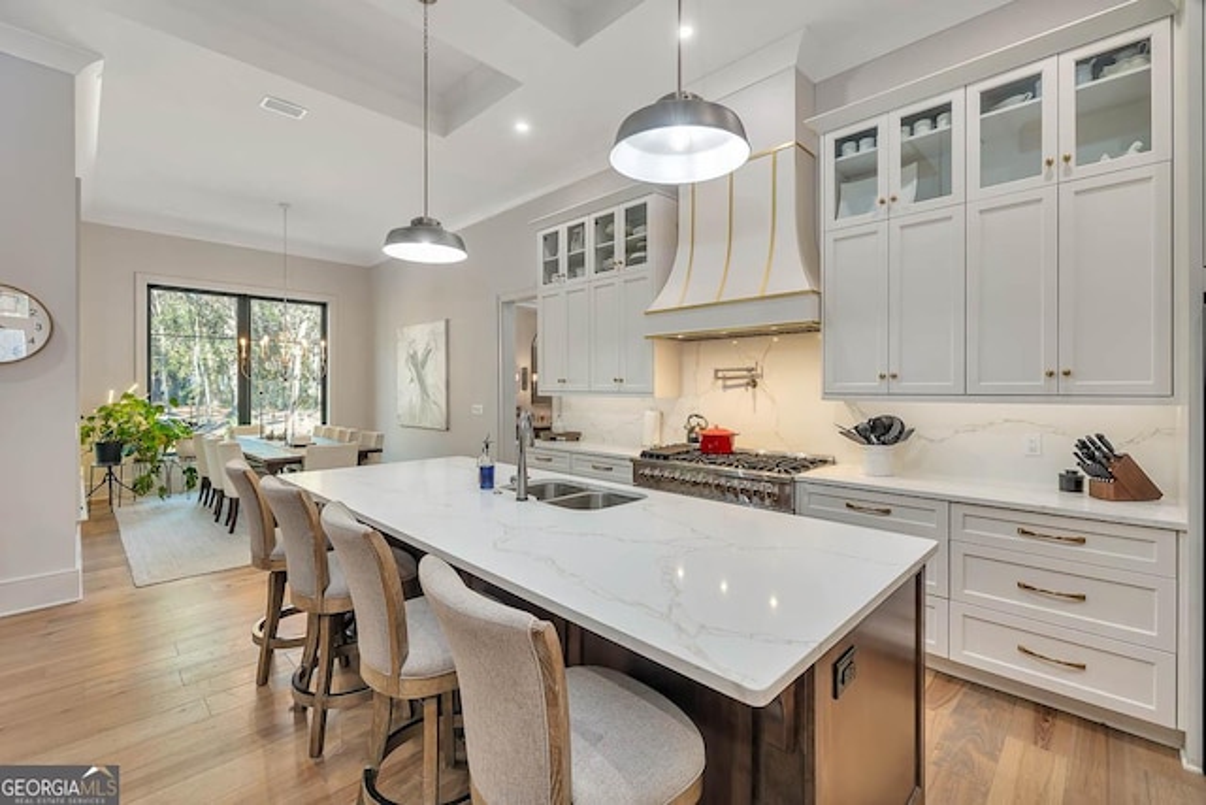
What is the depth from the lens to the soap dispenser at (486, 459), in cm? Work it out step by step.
Edges: (485, 436), (488, 490)
Real span across the line of sight ≈ 24.8 cm
Span in the image = √((488 - 485)² + (490 - 436)²) = 54 px
Focal length ≈ 560 px
Depth = focal length × real span / span in the image = 560 × 24.8 / 54 = 257.2 cm
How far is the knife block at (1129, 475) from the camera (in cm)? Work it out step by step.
Edges: (1088, 491), (1161, 491)
Real span across the line of sight ≈ 29.9 cm
Span in the image = 1161 - 1088 = 73 px
Depth = focal length × real span / span in the image = 560 × 29.9 / 73 = 229.4 cm
